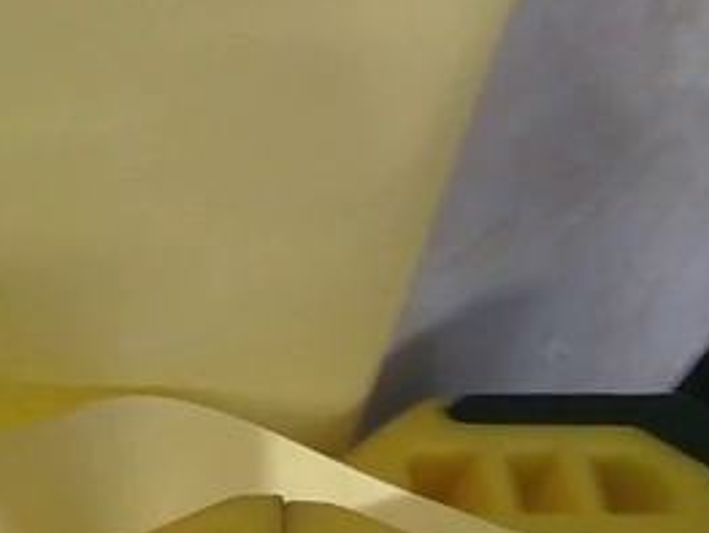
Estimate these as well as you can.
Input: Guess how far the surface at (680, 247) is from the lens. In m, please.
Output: 0.256 m.
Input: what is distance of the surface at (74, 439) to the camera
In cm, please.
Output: 11.1 cm.
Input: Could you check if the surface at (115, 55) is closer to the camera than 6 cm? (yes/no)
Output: No.
